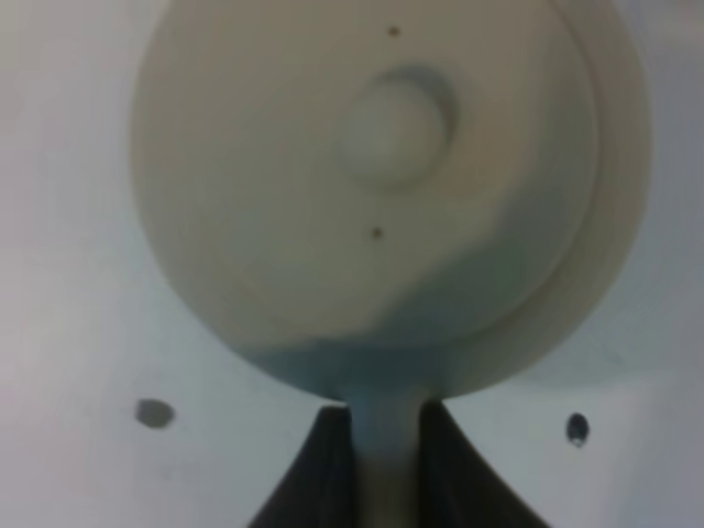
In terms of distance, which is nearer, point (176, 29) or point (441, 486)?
point (441, 486)

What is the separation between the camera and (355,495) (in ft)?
0.344

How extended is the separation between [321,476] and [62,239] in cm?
10.6

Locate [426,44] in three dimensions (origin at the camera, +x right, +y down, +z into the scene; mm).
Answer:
(16, -50, 154)

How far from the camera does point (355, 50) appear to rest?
153 millimetres

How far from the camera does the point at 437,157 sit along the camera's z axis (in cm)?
16.0

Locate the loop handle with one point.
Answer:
(382, 444)

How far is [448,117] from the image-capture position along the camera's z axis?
15.8cm

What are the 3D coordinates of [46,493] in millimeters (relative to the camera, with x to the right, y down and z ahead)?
(-81, 60, 178)

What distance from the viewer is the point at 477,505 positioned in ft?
0.272

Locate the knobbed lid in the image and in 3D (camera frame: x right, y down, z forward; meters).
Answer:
[396, 123], at (0.010, -0.033, 0.157)

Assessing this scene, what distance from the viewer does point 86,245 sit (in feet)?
0.545

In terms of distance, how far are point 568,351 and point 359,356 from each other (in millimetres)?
59

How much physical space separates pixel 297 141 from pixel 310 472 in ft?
0.285

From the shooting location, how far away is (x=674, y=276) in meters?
0.182

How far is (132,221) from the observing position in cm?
16.5

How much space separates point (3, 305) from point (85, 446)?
42mm
